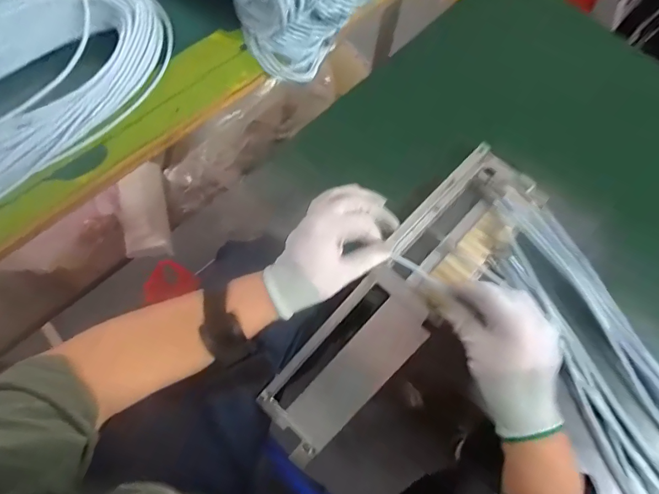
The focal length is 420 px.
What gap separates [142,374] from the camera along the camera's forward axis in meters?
0.394

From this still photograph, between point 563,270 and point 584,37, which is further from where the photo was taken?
point 584,37

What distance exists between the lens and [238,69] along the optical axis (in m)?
0.518

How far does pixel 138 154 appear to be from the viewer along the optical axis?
0.478 metres

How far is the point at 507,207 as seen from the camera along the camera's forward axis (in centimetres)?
46.6

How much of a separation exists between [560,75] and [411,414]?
72.6 cm

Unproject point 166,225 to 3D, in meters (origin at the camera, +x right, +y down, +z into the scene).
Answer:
(-0.308, -0.040, 0.795)

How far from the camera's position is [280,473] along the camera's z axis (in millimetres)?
989

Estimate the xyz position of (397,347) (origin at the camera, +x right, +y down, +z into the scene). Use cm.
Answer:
(7.0, 10.3, 43.0)

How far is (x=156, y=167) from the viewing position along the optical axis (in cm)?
79.8

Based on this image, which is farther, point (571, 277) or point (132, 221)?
point (132, 221)

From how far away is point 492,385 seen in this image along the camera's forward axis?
34.7cm

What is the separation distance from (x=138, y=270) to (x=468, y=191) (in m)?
0.794

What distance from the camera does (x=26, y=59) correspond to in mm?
491

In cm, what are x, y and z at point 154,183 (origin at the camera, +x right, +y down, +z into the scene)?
(-33.1, -12.0, 79.2)

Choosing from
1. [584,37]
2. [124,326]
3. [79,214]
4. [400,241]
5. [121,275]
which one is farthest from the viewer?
[121,275]

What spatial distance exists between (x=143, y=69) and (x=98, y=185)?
0.475ft

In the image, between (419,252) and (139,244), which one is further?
(139,244)

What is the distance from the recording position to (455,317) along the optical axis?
1.252 feet

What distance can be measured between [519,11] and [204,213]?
2.104 feet

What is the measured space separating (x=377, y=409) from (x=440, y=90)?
2.365 feet

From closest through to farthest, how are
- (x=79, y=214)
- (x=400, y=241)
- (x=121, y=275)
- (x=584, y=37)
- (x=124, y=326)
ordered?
(x=124, y=326) → (x=400, y=241) → (x=584, y=37) → (x=79, y=214) → (x=121, y=275)

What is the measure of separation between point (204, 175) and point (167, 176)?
0.226 ft
